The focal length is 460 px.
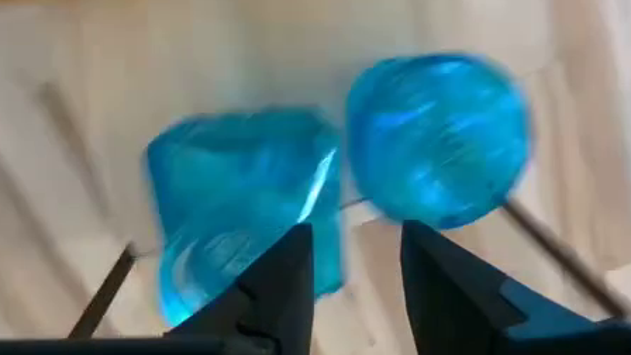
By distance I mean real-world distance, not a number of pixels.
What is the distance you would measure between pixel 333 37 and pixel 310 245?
20.7 cm

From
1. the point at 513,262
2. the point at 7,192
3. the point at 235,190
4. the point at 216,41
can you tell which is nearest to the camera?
the point at 235,190

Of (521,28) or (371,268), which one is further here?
(371,268)

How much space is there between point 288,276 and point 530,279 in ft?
1.061

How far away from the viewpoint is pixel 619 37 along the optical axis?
285mm

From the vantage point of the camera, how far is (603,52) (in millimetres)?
288

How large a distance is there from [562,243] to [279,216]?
266mm

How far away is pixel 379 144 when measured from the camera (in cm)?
17.0

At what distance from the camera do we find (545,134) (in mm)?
306

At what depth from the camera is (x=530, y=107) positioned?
299 millimetres

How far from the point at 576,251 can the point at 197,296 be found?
0.978 ft

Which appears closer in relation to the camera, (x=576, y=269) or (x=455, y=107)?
(x=455, y=107)

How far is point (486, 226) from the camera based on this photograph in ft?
1.074

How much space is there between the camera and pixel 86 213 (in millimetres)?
307

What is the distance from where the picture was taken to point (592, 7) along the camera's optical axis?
10.94 inches

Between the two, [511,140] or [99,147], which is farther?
[99,147]

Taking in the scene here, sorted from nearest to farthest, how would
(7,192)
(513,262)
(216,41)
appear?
(216,41) < (7,192) < (513,262)

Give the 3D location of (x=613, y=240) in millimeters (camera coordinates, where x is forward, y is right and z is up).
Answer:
(337, 220, -46)

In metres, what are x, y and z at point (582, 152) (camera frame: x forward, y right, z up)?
(0.312, 0.183, 0.017)

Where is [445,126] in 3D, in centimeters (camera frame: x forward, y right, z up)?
(16.4, 4.7, 1.9)

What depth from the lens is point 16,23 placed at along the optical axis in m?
0.262

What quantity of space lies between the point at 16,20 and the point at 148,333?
9.00 inches

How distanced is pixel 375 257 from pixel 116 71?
21.2cm
